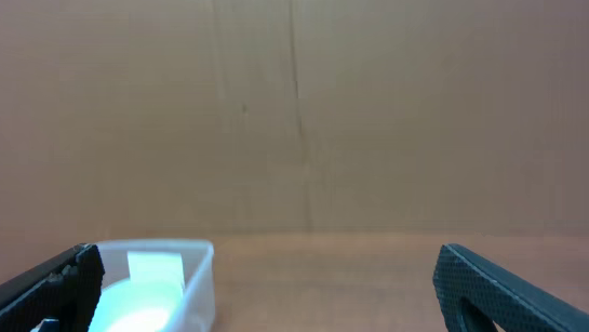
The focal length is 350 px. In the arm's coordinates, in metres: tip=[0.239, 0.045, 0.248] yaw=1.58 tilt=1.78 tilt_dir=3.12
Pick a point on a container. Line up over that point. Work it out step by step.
Container: pixel (186, 297)
Where the gripper would land: below the picture
Gap right in the picture ≈ -0.101 m
Gap up in the picture ≈ 0.227 m
Picture right, in the arm's axes = (cos(yaw), sin(yaw)) = (cos(1.58), sin(1.58)) = (-0.009, 1.000)
Picture up, in the arm's axes = (-sin(yaw), cos(yaw)) = (-1.000, -0.009)
Move = gap right * picture right + gap up * picture up = -0.101 * (-0.009, 1.000) + 0.227 * (-1.000, -0.009) = (-0.226, -0.103) m
Target = tip + move = (0.239, 0.045) + (-0.226, -0.103) = (0.013, -0.058) m
Distance to move = sqrt((-0.226)^2 + (-0.103)^2) = 0.248 m
Lined up to begin with (within 0.02 m)? 0.248 >= 0.02, so no
